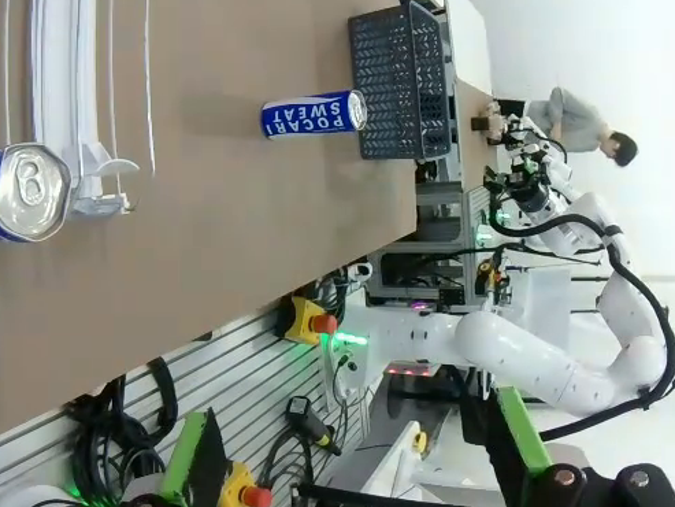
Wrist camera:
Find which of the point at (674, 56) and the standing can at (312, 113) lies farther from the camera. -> The point at (674, 56)
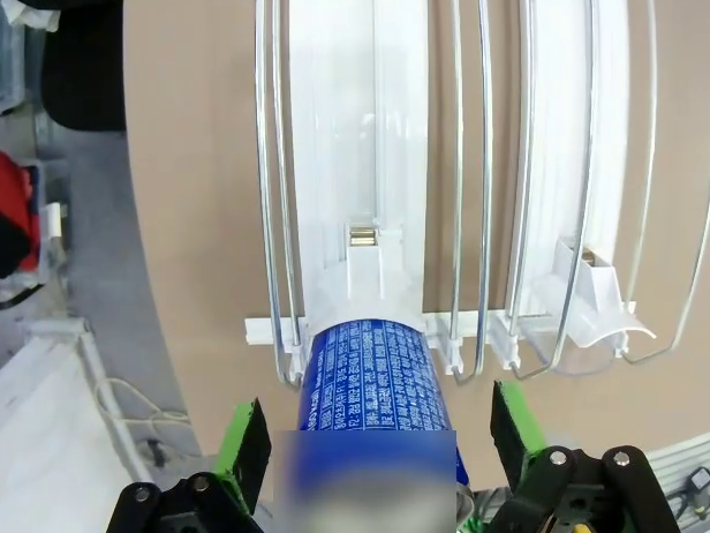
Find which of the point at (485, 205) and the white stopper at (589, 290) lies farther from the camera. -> The point at (485, 205)
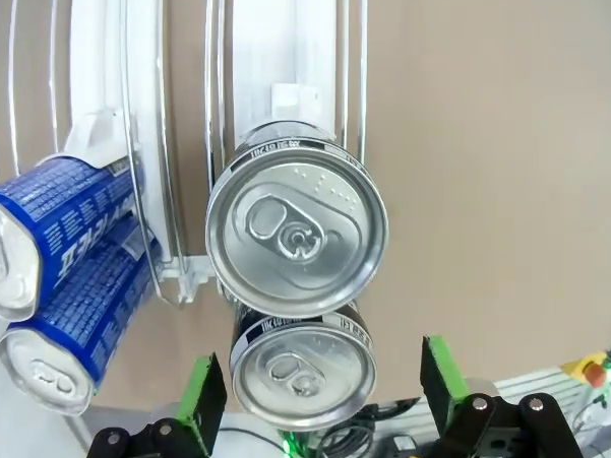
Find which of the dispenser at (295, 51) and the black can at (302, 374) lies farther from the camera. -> The dispenser
